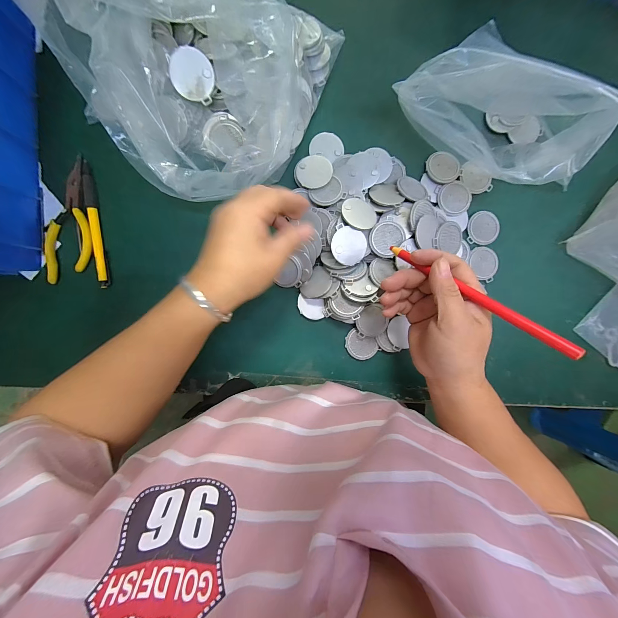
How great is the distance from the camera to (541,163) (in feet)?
0.85

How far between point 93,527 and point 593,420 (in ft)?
4.19

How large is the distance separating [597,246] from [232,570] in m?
0.48

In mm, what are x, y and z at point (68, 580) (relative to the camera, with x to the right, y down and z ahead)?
(-101, 114, 111)

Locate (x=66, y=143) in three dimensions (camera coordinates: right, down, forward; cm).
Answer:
(-26.7, -18.2, 29.2)

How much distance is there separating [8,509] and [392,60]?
1.680 ft

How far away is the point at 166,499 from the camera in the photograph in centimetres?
15.0

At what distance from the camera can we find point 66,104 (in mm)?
285

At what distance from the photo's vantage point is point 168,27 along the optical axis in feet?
0.88

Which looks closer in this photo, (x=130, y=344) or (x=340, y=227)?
(x=130, y=344)

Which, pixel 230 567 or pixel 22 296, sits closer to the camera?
pixel 230 567

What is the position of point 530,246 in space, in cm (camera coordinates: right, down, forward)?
(28.1, -8.0, 33.6)

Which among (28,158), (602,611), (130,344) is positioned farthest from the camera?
(28,158)

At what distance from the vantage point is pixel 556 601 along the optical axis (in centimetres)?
12.7

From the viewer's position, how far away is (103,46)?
227 millimetres

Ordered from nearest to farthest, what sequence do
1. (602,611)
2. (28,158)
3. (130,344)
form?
(602,611), (130,344), (28,158)

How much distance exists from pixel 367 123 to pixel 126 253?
32.7 cm

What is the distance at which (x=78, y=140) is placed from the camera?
293 mm

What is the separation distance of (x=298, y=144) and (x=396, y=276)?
0.638 feet

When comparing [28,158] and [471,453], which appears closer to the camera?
[471,453]

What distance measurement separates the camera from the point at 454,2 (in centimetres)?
31.9

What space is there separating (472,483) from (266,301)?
24.8cm

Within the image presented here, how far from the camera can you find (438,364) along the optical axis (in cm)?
22.6
